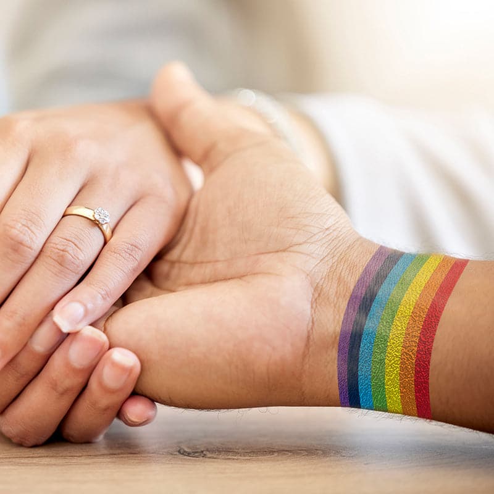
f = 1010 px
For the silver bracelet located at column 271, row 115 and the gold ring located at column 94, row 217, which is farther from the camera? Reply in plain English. When the silver bracelet located at column 271, row 115 and the gold ring located at column 94, row 217 are compared by camera distance, the farther is the silver bracelet.
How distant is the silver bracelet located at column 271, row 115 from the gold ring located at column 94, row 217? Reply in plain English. As the crow flies, the gold ring located at column 94, row 217 to the silver bracelet located at column 271, row 115 is 17.6 centimetres.
